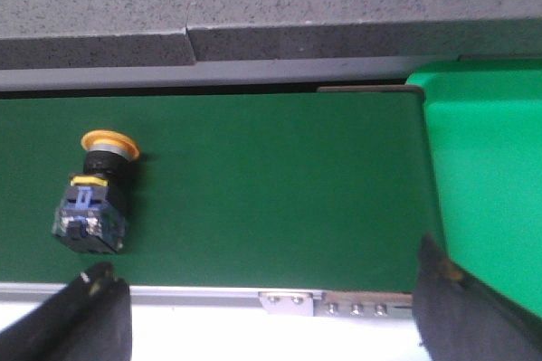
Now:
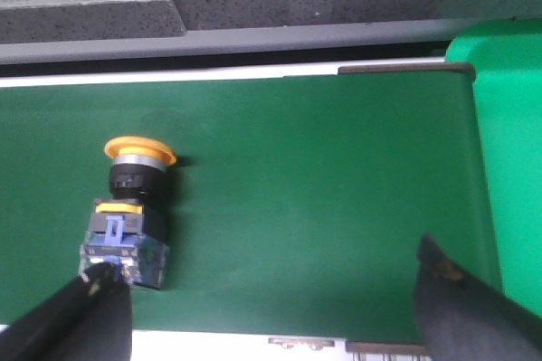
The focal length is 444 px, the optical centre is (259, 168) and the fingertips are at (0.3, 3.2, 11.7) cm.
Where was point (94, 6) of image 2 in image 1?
[125, 37]
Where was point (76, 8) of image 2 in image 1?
[110, 39]
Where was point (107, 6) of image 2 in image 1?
[135, 38]
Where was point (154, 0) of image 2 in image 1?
[173, 34]
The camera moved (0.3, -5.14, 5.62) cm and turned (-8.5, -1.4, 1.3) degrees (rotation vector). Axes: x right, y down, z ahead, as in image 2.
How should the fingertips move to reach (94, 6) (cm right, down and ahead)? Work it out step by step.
Same point in image 1: (125, 37)
Lens distortion: small
Corrected for the turn = (125, 37) rotated by (8.5, 1.4, -1.3) degrees = (126, -34)
Shift in y = -34 - 6 = -40 px
Pixels from centre = -34 - 168 = -202 px
Depth = (focal length · move down - pixels from centre · move ahead) / shift = (444 · (-5.14) - (-202) · 5.62) / (-40) = (-2282.16 - (-1135.24)) / (-40) = -1146.92 / (-40) = 28.7 cm
Right of the camera = (x - centre x) · depth / focal length = (94 - 259) · 28.7 / 444 = -10.7 cm
Down from the camera = (y - centre y) · depth / focal length = (6 - 168) · 28.7 / 444 = -10.5 cm
From the fingertips = (right, down, depth) - fingertips = (-10.7, -10.5, 28.7) - (0.3, 3.2, 11.7) = (-11.0, -13.7, 17.0) cm
Between the fingers? no
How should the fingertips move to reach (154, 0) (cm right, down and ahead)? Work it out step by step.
Same point in image 1: (173, 34)
Lens distortion: small
Corrected for the turn = (173, 34) rotated by (8.5, 1.4, -1.3) degrees = (176, -39)
Shift in y = -39 - 0 = -39 px
Pixels from centre = -39 - 168 = -207 px
Depth = (focal length · move down - pixels from centre · move ahead) / shift = (444 · (-5.14) - (-207) · 5.62) / (-39) = (-2282.16 - (-1163.34)) / (-39) = -1118.82 / (-39) = 28.7 cm
Right of the camera = (x - centre x) · depth / focal length = (154 - 259) · 28.7 / 444 = -6.8 cm
Down from the camera = (y - centre y) · depth / focal length = (0 - 168) · 28.7 / 444 = -10.9 cm
From the fingertips = (right, down, depth) - fingertips = (-6.8, -10.9, 28.7) - (0.3, 3.2, 11.7) = (-7.1, -14.1, 17.0) cm
Between the fingers? no
